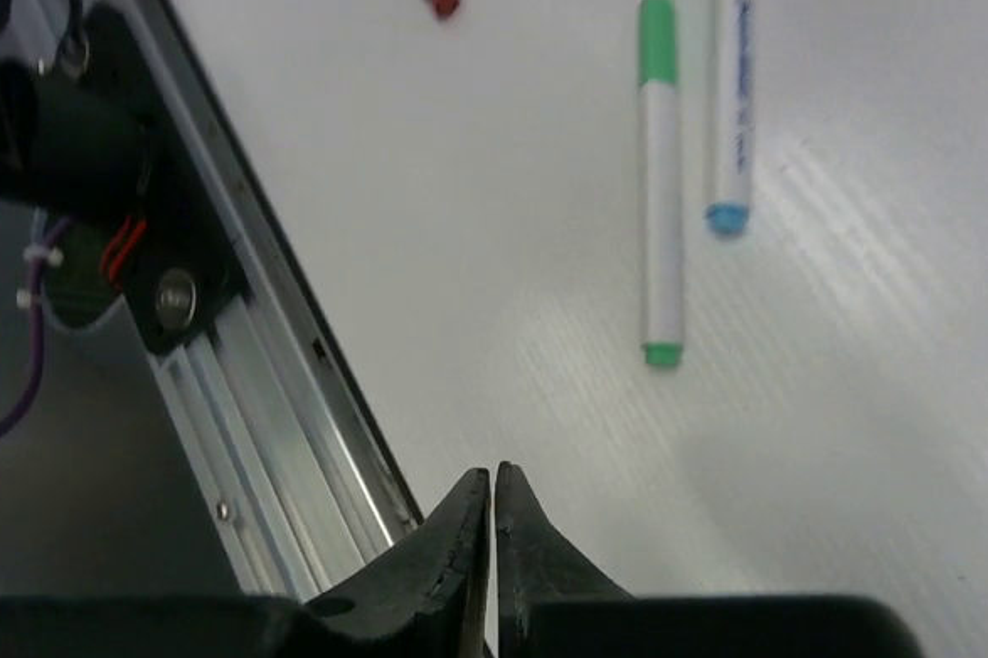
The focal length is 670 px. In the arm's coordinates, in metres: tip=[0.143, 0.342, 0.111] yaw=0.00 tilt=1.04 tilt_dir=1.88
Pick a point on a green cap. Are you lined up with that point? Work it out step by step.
Green cap: pixel (657, 66)
Where the gripper would land if lowered straight down: (623, 471)
Error right in the picture ≈ 0.020 m
Error up in the picture ≈ 0.132 m
Picture right, in the arm's axes = (cos(yaw), sin(yaw)) = (cos(0.00), sin(0.00)) = (1.000, 0.000)
Picture up, in the arm's axes = (-sin(yaw), cos(yaw)) = (0.000, 1.000)
Move = error right × picture right + error up × picture up = 0.020 × (1.000, 0.000) + 0.132 × (0.000, 1.000) = (0.020, 0.132) m
Target = tip + move = (0.143, 0.342) + (0.020, 0.132) = (0.163, 0.474) m
Distance to move = √(0.020² + 0.132²) = 0.134 m
Lined up (within 0.02 m)? 0.134 ≥ 0.02, so no
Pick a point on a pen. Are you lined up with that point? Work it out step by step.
Pen: pixel (733, 91)
Where the gripper would land if lowered straight down: (623, 471)
Error right in the picture ≈ 0.043 m
Error up in the picture ≈ 0.120 m
Picture right, in the arm's axes = (cos(yaw), sin(yaw)) = (cos(0.00), sin(0.00)) = (1.000, 0.000)
Picture up, in the arm's axes = (-sin(yaw), cos(yaw)) = (0.000, 1.000)
Move = error right × picture right + error up × picture up = 0.043 × (1.000, 0.000) + 0.120 × (0.000, 1.000) = (0.043, 0.120) m
Target = tip + move = (0.143, 0.342) + (0.043, 0.120) = (0.186, 0.462) m
Distance to move = √(0.043² + 0.120²) = 0.127 m
Lined up (within 0.02 m)? 0.127 ≥ 0.02, so no
